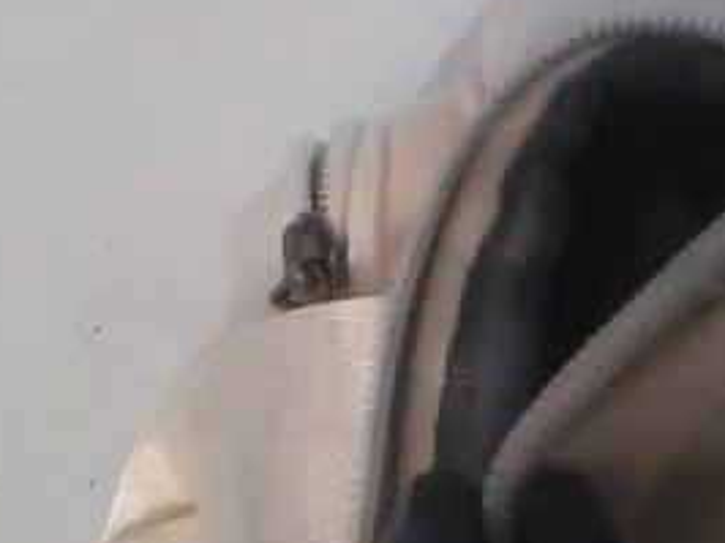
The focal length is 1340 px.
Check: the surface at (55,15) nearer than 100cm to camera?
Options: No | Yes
Yes
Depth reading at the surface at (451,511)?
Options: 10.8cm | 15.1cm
10.8cm
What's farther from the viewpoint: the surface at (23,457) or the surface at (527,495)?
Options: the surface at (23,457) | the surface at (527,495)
the surface at (23,457)
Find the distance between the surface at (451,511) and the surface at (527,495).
0.7cm
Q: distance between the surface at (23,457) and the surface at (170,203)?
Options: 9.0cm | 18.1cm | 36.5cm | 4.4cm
9.0cm
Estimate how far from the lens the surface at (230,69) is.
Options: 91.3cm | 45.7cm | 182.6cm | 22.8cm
45.7cm
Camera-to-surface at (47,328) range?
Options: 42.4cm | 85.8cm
42.4cm
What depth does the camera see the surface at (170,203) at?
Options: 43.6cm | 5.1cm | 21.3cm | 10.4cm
43.6cm
